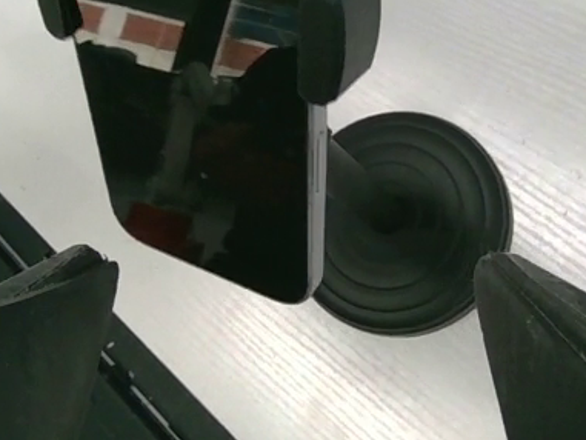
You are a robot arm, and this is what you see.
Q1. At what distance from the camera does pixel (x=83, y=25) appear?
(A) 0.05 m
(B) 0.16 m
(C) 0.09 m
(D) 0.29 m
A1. B

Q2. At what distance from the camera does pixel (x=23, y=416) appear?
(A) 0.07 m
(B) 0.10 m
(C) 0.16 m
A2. B

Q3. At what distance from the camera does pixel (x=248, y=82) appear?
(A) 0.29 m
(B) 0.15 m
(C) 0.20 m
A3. B

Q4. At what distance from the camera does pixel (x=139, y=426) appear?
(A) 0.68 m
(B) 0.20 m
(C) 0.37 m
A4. C

